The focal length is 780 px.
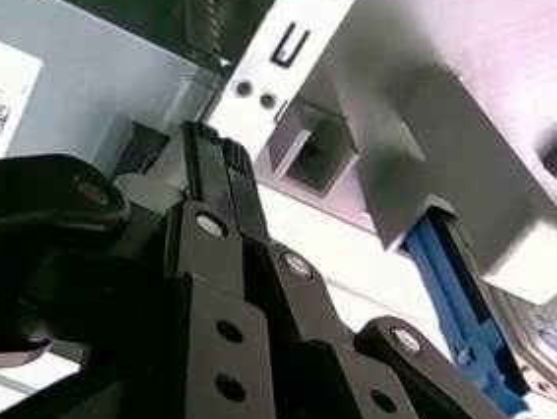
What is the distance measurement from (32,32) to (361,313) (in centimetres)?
30.8

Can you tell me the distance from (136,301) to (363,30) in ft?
0.924

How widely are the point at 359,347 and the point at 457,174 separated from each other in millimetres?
214

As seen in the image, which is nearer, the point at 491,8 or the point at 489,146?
the point at 489,146

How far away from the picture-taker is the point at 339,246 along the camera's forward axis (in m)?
0.439

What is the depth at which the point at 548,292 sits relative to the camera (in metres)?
0.280

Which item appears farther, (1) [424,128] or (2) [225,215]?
(1) [424,128]

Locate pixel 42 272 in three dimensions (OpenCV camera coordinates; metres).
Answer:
(-0.034, 0.009, 0.107)

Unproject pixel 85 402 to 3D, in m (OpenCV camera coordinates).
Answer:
(-0.021, 0.021, 0.081)

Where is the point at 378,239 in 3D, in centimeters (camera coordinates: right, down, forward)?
(4.8, 1.5, 39.7)

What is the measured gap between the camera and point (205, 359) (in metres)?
0.086

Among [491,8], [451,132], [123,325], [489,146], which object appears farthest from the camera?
[491,8]

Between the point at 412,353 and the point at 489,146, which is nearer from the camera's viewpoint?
the point at 412,353

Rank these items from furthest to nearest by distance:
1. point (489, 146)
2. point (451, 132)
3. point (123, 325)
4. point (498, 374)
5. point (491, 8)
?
point (491, 8), point (451, 132), point (489, 146), point (498, 374), point (123, 325)

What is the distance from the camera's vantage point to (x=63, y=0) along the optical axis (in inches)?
7.74

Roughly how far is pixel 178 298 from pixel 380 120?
310 millimetres

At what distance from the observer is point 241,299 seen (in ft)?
0.339

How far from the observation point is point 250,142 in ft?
0.677

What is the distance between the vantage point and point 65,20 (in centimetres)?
19.8

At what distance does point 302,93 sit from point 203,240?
10.74 inches

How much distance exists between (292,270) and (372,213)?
0.289 metres

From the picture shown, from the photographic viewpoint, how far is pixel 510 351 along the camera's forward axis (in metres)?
0.302

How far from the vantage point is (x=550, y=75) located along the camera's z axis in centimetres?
39.2
